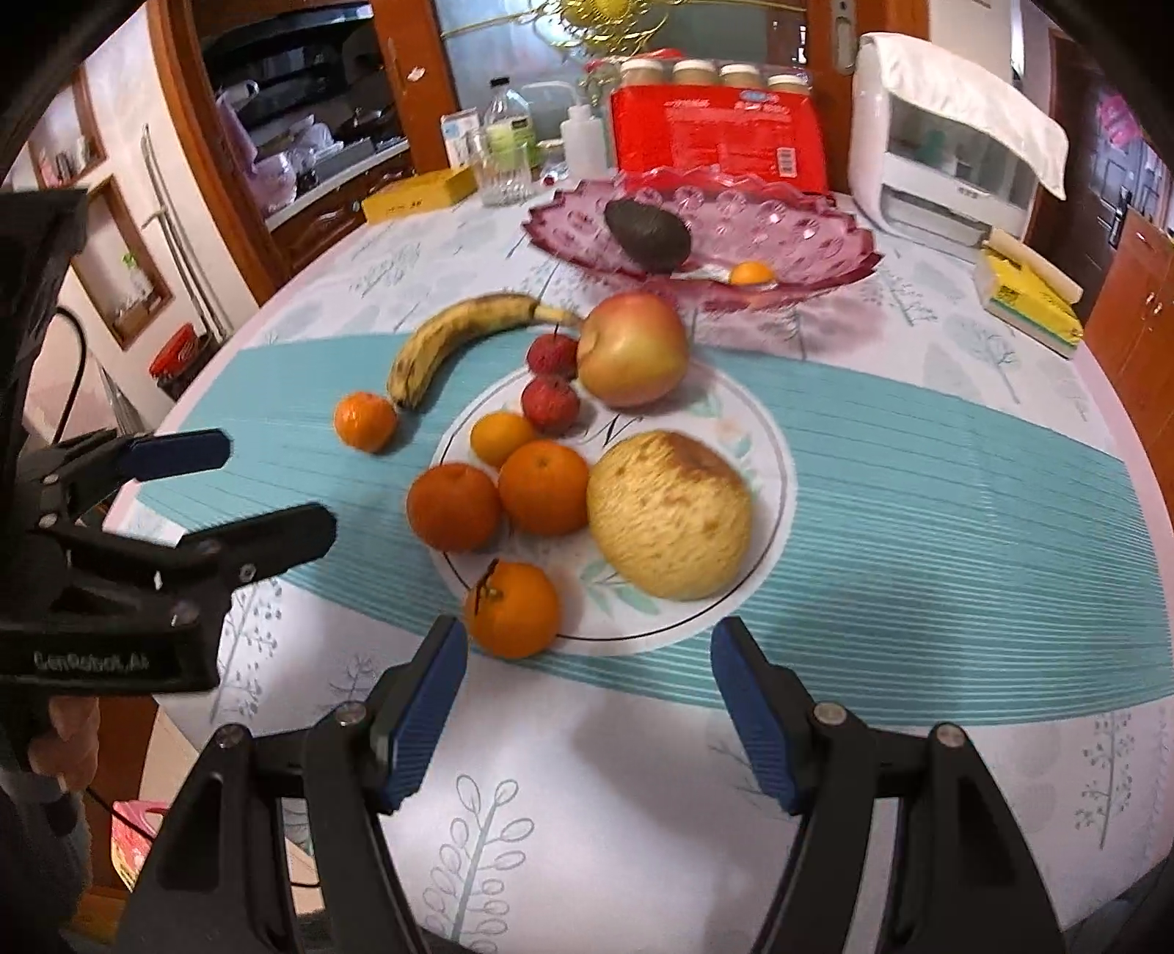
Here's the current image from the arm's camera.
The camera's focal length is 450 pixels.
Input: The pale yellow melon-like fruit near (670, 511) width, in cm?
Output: Roughly 6.3 centimetres
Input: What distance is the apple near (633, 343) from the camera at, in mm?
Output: Roughly 215 millimetres
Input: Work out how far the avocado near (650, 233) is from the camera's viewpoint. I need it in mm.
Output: Roughly 304 millimetres
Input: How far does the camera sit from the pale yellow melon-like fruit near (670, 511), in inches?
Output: Roughly 6.0 inches
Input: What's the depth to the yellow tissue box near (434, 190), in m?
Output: Roughly 0.536 metres
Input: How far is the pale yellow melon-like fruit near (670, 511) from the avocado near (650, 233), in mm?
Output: Roughly 263 millimetres
